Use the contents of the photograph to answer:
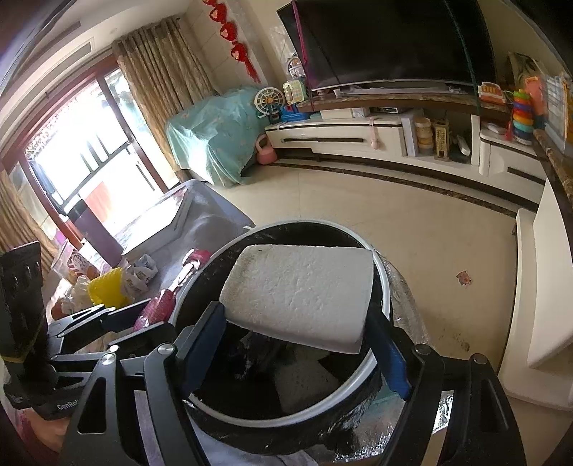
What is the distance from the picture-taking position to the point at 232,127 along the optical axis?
59.96 inches

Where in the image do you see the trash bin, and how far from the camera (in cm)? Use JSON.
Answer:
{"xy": [384, 287], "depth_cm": 13.7}

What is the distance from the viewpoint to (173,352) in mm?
69

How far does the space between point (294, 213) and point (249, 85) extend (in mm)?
1486

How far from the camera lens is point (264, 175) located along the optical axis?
1.66 metres

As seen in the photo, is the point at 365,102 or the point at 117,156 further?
the point at 117,156

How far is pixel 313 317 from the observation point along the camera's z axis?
10.0 centimetres

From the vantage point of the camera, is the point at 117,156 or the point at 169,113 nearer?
the point at 169,113

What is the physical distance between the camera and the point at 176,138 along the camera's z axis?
178.4 cm

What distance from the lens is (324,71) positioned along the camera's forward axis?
1069 millimetres

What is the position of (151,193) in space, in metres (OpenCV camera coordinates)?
(-2.300, -0.860, 3.046)

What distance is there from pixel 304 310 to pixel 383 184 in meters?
1.13

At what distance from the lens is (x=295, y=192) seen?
1.31 metres

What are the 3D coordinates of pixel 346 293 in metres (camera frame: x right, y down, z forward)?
(0.027, 0.023, 0.105)

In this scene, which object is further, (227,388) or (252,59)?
(252,59)

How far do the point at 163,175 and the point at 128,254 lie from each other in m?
2.34

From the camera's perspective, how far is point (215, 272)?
0.782 ft

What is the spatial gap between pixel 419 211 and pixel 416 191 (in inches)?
5.84

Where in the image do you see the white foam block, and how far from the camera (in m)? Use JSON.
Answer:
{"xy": [297, 290], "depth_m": 0.110}
